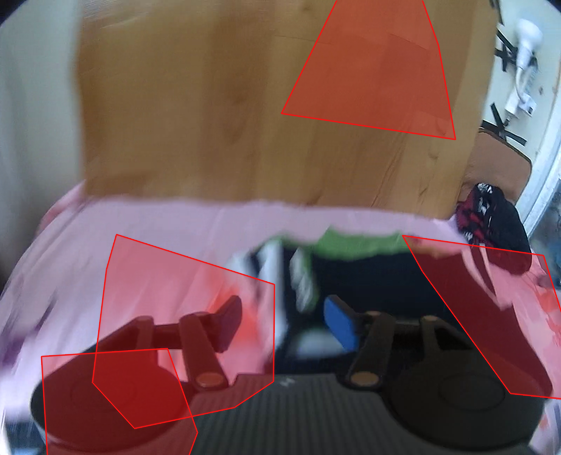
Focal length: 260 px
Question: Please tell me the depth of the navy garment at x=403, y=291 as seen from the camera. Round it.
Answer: I'd estimate 30 cm.

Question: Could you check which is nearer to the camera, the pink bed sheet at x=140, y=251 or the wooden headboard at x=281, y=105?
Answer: That's the pink bed sheet.

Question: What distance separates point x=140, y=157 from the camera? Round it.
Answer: About 37 cm.

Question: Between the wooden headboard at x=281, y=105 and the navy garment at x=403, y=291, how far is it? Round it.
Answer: I get 31 cm.

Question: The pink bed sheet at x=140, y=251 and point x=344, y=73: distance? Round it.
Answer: I get 38 cm.

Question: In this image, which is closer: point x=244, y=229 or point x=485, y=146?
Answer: Point x=244, y=229 is nearer the lens.

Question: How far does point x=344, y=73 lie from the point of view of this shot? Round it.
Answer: Somewhere near 34 cm.

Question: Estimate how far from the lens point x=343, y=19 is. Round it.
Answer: Point x=343, y=19 sits about 28 cm away.

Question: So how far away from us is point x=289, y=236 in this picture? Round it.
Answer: I'd estimate 38 cm.

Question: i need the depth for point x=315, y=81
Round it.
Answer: Roughly 34 cm.

